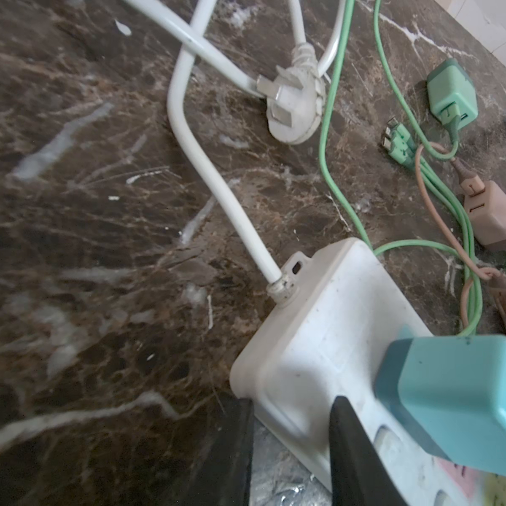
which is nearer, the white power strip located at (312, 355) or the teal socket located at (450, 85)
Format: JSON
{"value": "white power strip"}

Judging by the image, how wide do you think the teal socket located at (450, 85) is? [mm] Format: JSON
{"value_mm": 48}

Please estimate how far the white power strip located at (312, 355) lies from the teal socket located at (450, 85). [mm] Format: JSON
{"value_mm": 261}

